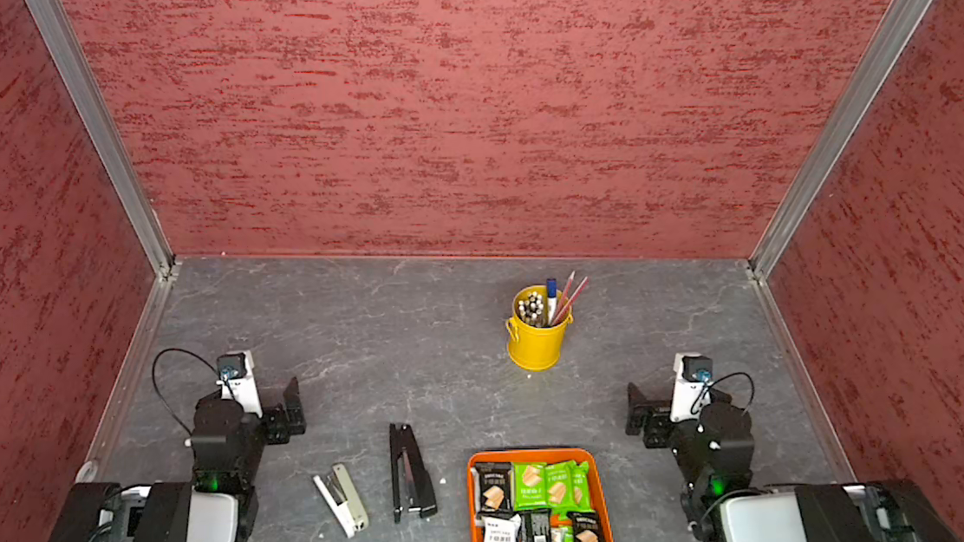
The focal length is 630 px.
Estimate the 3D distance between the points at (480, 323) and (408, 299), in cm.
14.3
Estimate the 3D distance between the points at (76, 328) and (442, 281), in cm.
62.3
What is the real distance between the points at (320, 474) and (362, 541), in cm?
11.5
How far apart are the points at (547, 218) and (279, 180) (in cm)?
50.1
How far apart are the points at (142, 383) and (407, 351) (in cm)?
45.3
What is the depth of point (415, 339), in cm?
111.5
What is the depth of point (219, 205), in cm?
117.8
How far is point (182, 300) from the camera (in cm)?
117.7
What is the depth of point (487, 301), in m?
1.18
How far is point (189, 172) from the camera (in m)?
1.12
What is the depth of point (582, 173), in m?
1.12
